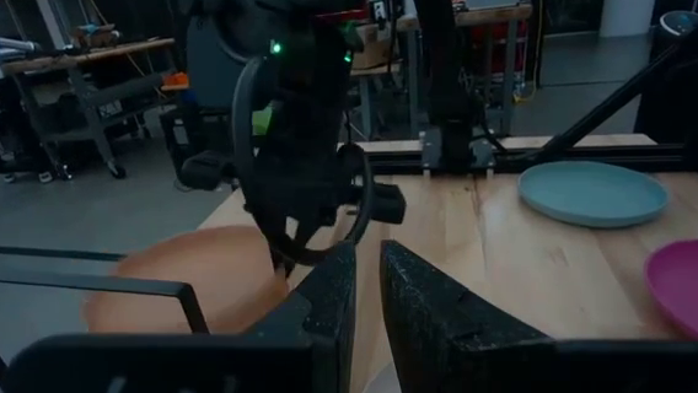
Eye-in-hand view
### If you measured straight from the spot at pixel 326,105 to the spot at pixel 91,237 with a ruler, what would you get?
Approximately 8.6 ft

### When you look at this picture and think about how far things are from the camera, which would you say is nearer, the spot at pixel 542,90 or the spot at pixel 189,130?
The spot at pixel 189,130

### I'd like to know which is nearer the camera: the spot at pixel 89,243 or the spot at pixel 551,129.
The spot at pixel 89,243

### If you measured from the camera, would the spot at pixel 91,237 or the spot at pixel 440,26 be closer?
The spot at pixel 440,26

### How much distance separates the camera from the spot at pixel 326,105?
Approximately 0.9 ft

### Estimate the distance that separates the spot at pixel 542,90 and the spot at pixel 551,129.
Approximately 3.5 ft

